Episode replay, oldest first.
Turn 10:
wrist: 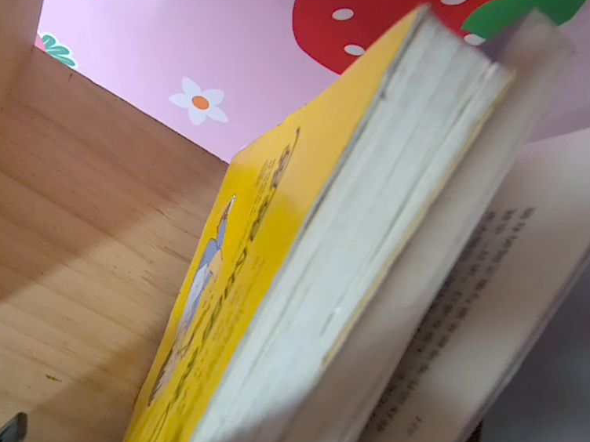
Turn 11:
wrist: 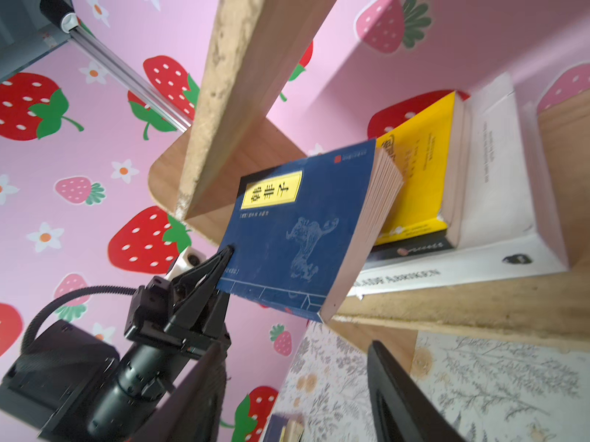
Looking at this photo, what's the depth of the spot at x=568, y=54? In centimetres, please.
It's 26.5 cm away.

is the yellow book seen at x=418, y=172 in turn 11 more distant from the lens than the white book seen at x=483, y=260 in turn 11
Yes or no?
yes

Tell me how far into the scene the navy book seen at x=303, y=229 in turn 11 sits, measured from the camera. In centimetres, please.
The navy book seen at x=303, y=229 in turn 11 sits about 20.2 cm away.

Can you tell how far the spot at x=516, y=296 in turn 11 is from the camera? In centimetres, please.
It's roughly 15.7 cm from the lens.

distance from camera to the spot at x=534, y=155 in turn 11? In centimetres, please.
The spot at x=534, y=155 in turn 11 sits about 17.7 cm away.

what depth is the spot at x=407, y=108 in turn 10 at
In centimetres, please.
Close to 9.1 cm.

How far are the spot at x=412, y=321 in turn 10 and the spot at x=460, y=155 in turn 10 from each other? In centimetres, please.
Estimated: 2.8 cm.

